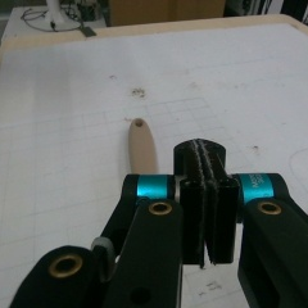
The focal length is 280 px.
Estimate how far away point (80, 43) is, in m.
0.45
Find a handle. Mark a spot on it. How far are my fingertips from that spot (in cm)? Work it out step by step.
Where the fingertips would meet: at (190, 169), depth ~ 11.2 cm
Handle: at (144, 146), depth ~ 25.2 cm
Ahead = object depth - fingertip depth = 25.2 - 11.2 = 14.0 cm
Right of the fingertips ~ -3.0 cm
Down from the fingertips ~ -1.2 cm
Total distance = sqrt(ahead**2 + right**2 + down**2) = sqrt(14.0**2 + (-3.0)**2 + (-1.2)**2) = 14.4 cm
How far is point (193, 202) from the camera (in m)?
0.08
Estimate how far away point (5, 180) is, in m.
0.24
